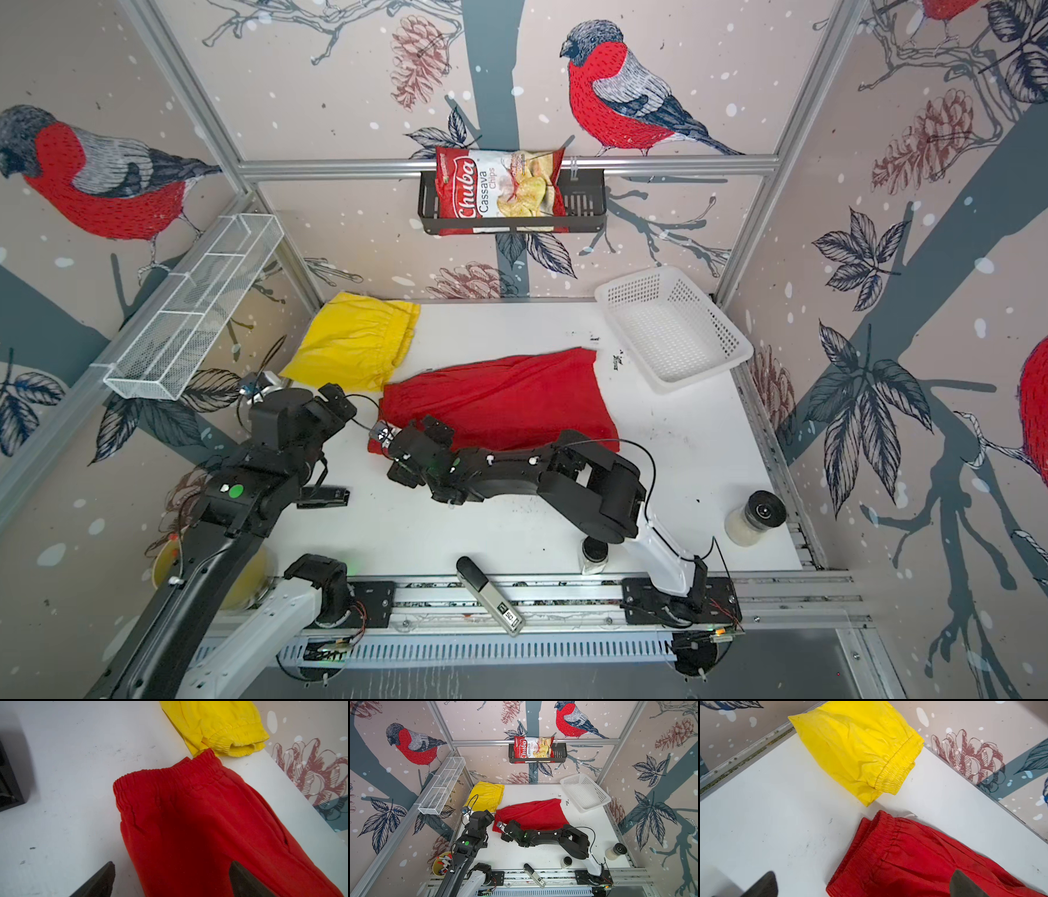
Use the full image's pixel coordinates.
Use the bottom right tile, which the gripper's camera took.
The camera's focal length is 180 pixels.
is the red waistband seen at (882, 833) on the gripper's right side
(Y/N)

Y

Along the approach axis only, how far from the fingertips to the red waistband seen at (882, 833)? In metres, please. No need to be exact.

approximately 0.19 m

